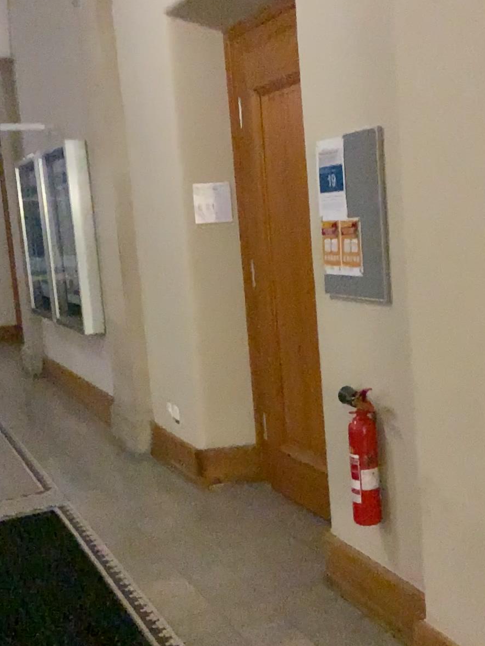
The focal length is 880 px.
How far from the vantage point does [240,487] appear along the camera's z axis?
494 centimetres

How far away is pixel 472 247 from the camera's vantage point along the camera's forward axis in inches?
92.7

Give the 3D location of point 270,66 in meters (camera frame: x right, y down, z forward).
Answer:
(0.14, -1.30, 4.43)

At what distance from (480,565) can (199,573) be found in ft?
5.27

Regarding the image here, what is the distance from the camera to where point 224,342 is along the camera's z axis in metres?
4.95

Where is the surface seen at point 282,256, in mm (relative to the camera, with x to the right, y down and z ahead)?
(210, -353, 4617)

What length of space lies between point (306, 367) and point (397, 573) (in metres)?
1.41

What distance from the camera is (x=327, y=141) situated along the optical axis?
3239mm

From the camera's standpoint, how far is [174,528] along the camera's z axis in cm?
437

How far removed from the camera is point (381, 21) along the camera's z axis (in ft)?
9.22

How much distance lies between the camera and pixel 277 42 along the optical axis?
4.35 meters

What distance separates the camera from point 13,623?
3.47 metres

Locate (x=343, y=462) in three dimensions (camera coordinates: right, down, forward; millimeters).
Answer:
(371, 510, 3186)

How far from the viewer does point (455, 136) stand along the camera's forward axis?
236 centimetres
